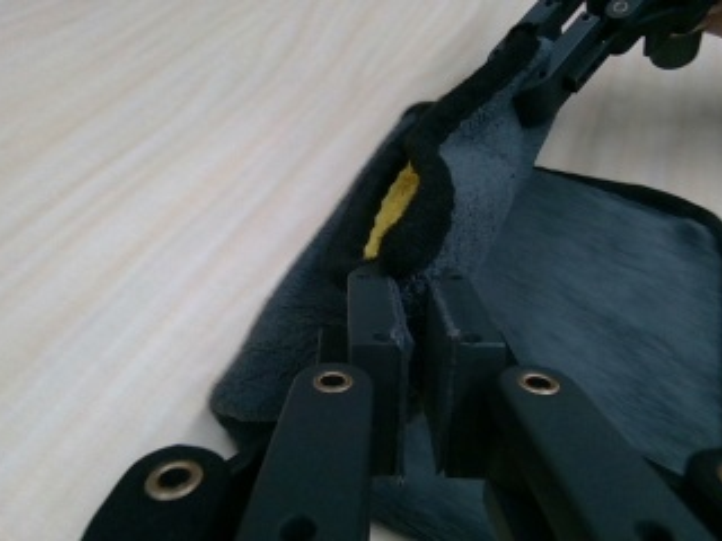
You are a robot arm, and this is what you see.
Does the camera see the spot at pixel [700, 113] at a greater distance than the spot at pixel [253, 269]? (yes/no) yes
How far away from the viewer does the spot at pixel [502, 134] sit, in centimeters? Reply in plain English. Around 18.3 centimeters.
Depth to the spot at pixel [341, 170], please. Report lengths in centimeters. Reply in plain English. About 25.2 centimeters.
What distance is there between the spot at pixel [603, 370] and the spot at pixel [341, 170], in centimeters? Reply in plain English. approx 15.2 centimeters
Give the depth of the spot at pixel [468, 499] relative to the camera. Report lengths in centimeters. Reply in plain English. Roughly 15.1 centimeters.
